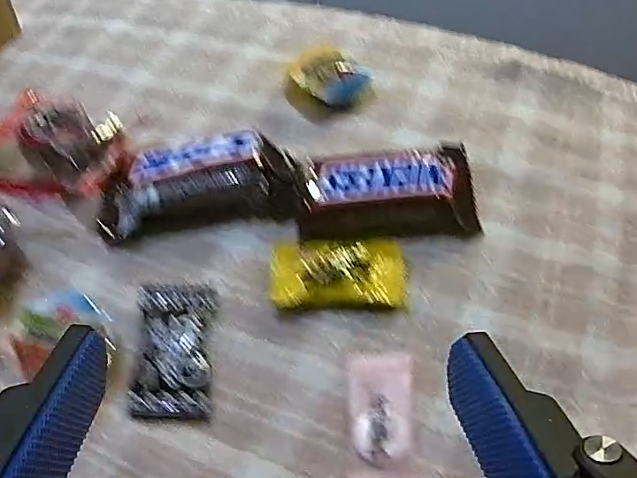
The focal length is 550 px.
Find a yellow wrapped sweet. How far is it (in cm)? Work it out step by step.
Location: (338, 275)
Endpoints: (269, 277), (407, 275)
Size in the image = sqrt((407 - 269)**2 + (277 - 275)**2) = 138 px
Physical size ~ 5.0 cm
Distance = focal length * physical size / size in the image = 550 * 5.0 / 138 = 19.9 cm
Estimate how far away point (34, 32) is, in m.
0.343
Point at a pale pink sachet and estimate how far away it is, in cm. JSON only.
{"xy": [381, 421], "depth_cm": 16.4}
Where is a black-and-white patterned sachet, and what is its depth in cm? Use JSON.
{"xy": [172, 361], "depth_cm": 17.7}
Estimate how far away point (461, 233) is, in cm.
20.5
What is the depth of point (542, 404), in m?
0.083
